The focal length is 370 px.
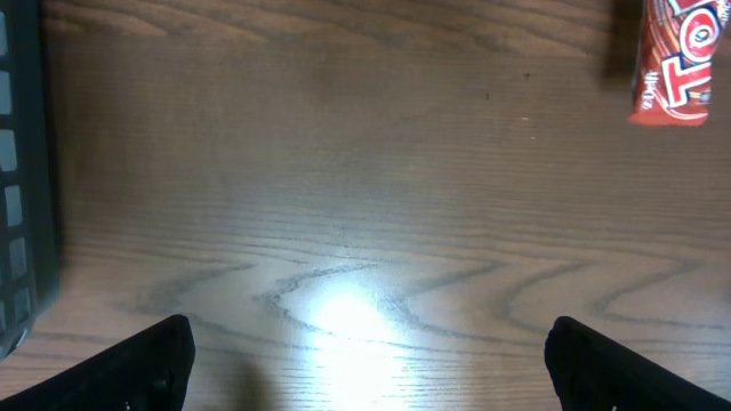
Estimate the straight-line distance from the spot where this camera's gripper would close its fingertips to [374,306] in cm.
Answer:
24.3

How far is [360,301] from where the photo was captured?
1.084 ft

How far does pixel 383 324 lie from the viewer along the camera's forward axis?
1.100ft

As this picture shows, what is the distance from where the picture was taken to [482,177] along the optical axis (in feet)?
1.049

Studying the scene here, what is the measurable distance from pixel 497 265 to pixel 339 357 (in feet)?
0.544

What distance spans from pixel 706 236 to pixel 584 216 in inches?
4.90

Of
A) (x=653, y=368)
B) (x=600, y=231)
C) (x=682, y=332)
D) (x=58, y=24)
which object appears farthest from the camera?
(x=682, y=332)

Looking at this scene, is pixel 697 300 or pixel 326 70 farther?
pixel 697 300

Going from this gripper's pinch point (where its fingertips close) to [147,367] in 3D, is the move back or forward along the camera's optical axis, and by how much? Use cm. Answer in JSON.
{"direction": "back", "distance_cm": 1.8}

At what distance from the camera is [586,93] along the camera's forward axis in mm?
314

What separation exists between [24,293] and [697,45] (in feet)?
1.657

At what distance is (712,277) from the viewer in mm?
351

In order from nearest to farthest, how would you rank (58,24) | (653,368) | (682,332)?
(653,368)
(58,24)
(682,332)

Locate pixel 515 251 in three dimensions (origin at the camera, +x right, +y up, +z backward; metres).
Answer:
(0.131, -0.041, -0.333)

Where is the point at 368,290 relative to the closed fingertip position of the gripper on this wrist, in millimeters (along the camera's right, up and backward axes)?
(0, -41, -234)

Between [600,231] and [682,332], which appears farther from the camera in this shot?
[682,332]

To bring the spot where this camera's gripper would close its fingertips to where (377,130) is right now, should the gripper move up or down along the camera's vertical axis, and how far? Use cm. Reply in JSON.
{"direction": "up", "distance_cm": 9.6}

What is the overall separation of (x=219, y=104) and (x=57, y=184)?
0.147 metres

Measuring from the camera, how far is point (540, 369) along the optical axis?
35.4 cm

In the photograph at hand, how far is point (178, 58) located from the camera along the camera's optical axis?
0.288 metres

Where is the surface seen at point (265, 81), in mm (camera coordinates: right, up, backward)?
(-83, 100, -295)

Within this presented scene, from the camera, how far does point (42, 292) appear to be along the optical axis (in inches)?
11.12

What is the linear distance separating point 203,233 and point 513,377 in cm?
31.4

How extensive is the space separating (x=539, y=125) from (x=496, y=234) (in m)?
0.101

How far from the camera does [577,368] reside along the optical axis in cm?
8.1

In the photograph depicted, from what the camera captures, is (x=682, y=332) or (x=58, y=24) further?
(x=682, y=332)

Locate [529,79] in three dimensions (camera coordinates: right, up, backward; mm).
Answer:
(134, 107, -309)
